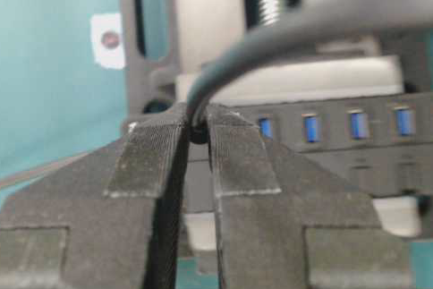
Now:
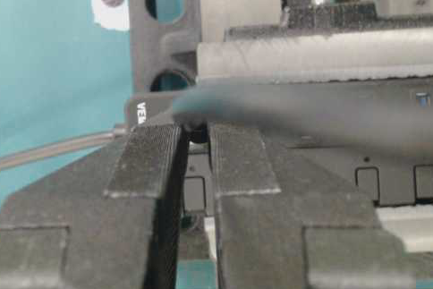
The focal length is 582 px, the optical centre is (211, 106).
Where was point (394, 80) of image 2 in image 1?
[331, 100]
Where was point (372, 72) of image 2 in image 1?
[314, 94]
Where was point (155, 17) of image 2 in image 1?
[145, 56]
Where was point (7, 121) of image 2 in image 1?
[22, 145]
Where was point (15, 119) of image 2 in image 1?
[29, 143]
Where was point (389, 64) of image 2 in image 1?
[328, 88]
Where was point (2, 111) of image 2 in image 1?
[18, 137]
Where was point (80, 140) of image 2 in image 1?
[84, 154]
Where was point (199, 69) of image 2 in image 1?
[179, 95]
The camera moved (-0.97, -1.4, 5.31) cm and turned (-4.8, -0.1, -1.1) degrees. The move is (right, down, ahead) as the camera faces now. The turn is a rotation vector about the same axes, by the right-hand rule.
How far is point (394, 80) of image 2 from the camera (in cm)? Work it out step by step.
In image 1: (331, 100)
Lens distortion: small
Without the rotation = (331, 100) rotated by (4.8, 0.1, 1.1) degrees = (333, 53)
Shift in x = 333 - 394 = -61 px
Pixels from centre = 333 - 211 = 122 px
Depth = (focal length × move right - pixels from centre × move ahead) / shift = (582 × (-0.97) - 122 × 5.31) / (-61) = (-564.54 - 647.82) / (-61) = -1212.36 / (-61) = 19.9 cm
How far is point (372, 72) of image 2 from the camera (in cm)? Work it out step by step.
In image 1: (314, 94)
Lens distortion: small
Without the rotation = (314, 94) rotated by (4.8, 0.1, 1.1) degrees = (316, 47)
Shift in x = 316 - 372 = -56 px
Pixels from centre = 316 - 211 = 105 px
Depth = (focal length × move right - pixels from centre × move ahead) / shift = (582 × (-0.97) - 105 × 5.31) / (-56) = (-564.54 - 557.55) / (-56) = -1122.09 / (-56) = 20.0 cm
